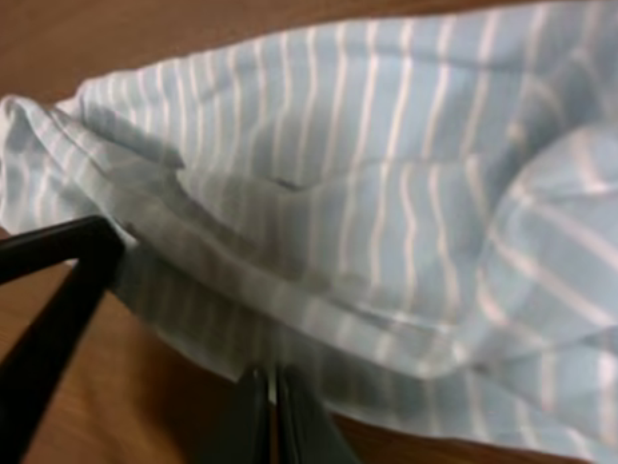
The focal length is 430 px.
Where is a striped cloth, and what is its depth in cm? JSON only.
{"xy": [402, 194], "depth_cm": 11.1}
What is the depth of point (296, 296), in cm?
11.6
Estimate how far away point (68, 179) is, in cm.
16.5
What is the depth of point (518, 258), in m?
0.074
